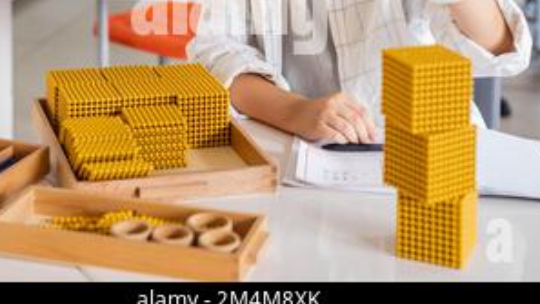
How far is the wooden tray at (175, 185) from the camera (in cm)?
152.2
